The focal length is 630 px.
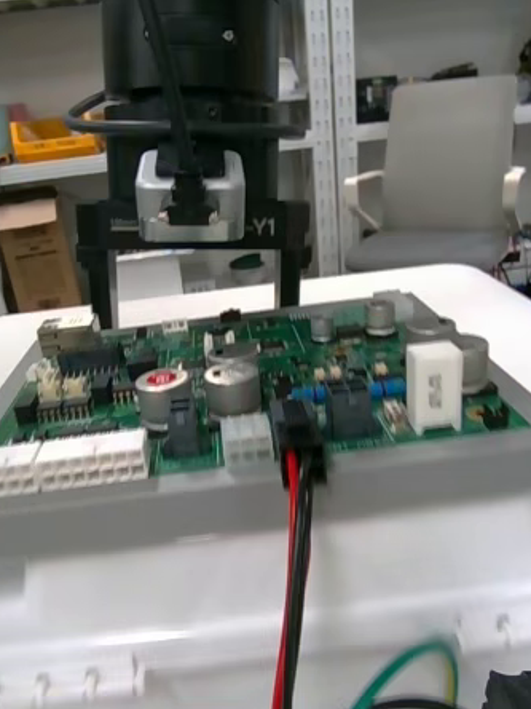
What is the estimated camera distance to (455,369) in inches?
7.25

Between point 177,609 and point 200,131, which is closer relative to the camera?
point 177,609

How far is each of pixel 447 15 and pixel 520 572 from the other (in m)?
3.136

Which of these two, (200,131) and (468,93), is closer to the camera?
(200,131)

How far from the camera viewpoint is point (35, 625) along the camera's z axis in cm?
18.5

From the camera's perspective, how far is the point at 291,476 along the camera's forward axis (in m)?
0.167

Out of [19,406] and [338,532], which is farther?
[19,406]

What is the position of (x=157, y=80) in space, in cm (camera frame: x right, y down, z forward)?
(-4.9, -12.3, 29.3)

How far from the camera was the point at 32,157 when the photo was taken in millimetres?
2492

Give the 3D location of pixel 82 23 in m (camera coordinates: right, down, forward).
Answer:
(-0.759, -1.362, 2.688)

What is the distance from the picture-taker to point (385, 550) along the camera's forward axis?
0.188 metres

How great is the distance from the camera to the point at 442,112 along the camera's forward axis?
2221 mm

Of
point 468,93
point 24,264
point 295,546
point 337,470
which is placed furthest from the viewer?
point 24,264

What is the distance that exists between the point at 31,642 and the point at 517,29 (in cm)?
331.5

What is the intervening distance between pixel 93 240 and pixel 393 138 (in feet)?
7.190

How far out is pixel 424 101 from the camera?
7.426ft

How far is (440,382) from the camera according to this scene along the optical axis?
0.185 m

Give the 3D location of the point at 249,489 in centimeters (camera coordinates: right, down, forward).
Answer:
(-0.5, 3.8, 17.5)

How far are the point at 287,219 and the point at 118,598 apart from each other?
0.636 feet

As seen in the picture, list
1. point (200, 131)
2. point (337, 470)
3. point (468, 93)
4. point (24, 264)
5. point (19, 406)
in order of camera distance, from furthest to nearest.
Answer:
point (24, 264), point (468, 93), point (200, 131), point (19, 406), point (337, 470)

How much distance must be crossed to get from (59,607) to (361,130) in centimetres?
260.9

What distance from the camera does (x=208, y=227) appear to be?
24.2cm
